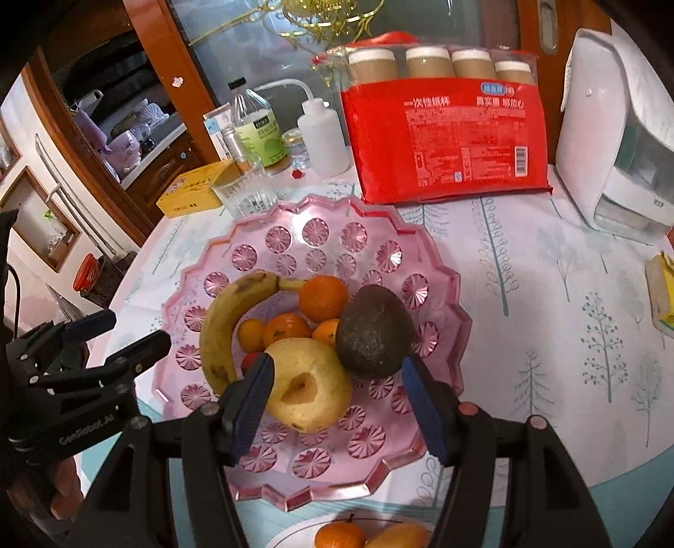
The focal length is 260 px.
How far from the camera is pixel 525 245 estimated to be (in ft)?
0.81

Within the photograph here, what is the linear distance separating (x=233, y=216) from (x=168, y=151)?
123.2 centimetres

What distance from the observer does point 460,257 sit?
261 mm

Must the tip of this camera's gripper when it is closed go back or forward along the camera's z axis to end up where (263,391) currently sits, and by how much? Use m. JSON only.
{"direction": "back", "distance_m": 0.030}

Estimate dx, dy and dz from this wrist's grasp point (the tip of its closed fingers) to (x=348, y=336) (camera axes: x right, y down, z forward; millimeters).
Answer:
(6, -6, 40)

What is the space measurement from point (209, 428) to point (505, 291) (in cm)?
27.3

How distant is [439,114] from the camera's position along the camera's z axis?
0.22 meters

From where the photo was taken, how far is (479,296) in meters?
0.23

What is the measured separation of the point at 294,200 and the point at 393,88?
0.22 meters

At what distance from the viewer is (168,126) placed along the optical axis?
1.03 metres

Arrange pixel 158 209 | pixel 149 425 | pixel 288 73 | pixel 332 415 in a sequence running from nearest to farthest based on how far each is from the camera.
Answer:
pixel 149 425
pixel 332 415
pixel 288 73
pixel 158 209

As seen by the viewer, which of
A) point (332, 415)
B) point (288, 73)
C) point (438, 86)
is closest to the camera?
point (332, 415)

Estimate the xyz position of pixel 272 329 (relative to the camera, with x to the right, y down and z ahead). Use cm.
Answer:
(-5.7, 3.4, 22.0)

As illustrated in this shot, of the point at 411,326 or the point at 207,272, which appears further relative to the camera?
the point at 207,272

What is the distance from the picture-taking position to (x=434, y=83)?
7.80 inches

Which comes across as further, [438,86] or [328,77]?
[328,77]

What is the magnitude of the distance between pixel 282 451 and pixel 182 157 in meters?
1.59

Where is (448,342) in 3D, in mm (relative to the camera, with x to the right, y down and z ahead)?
(73, 35, 156)

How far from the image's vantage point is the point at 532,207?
27.3 centimetres

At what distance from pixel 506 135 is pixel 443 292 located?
236 millimetres

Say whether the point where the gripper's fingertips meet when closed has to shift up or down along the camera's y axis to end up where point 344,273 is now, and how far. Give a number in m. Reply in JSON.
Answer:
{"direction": "up", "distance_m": 0.054}

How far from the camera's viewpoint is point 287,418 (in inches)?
6.23

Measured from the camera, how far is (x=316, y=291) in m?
0.23

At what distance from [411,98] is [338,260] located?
0.655 feet

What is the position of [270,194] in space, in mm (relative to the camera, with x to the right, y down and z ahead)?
(-101, -143, 357)

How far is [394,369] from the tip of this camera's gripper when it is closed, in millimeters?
54

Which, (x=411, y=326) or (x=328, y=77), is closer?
(x=411, y=326)
